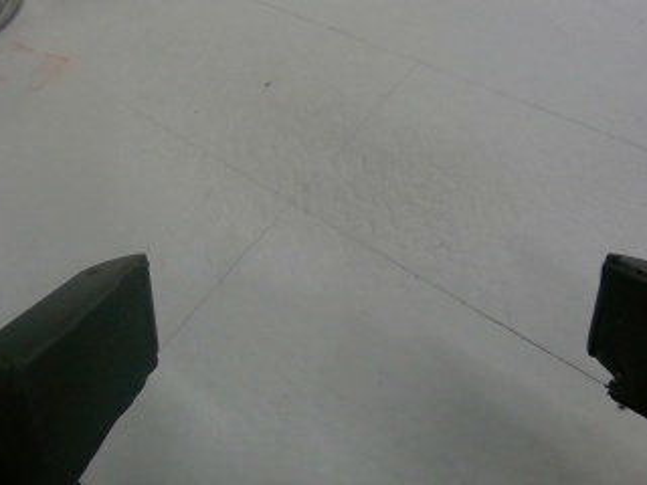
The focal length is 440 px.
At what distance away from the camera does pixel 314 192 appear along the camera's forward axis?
0.556ft

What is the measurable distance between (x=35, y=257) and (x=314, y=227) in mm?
107

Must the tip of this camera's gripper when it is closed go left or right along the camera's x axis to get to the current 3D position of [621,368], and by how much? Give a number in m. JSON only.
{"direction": "right", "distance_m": 0.046}

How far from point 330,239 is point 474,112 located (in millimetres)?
84

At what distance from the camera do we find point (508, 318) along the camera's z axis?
0.455ft

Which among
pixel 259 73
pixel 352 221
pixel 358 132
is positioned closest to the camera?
pixel 352 221

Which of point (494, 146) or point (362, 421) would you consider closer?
point (362, 421)

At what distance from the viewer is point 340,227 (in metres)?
0.161

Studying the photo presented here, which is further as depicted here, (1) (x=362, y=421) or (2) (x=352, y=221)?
(2) (x=352, y=221)

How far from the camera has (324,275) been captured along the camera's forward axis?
6.00 inches

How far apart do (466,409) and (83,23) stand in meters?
0.266

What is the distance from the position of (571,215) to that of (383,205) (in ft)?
0.219

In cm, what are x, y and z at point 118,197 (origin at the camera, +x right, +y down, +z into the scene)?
(-8.3, -1.8, 17.8)

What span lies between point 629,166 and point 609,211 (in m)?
0.023

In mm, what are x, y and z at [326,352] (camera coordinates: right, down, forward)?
(1, 35, 139)

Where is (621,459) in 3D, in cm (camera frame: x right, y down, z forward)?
(8.1, 5.9, 11.7)

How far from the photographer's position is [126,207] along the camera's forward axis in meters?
0.175

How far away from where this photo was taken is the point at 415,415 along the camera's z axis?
127mm

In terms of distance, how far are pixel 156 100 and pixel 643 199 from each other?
20.5 centimetres

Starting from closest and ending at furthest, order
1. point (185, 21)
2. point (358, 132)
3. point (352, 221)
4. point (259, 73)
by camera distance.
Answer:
point (352, 221) < point (358, 132) < point (259, 73) < point (185, 21)

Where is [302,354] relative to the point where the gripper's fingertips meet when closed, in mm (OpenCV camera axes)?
(-17, 29, 27)

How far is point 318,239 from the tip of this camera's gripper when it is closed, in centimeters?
4.9

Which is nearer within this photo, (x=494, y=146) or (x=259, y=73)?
(x=494, y=146)

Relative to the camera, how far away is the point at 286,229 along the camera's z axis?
0.535 feet

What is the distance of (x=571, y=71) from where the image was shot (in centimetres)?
18.9

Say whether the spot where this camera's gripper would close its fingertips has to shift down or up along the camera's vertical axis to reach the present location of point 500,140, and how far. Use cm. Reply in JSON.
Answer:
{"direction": "up", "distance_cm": 4.7}

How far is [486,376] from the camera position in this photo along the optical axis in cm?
13.0
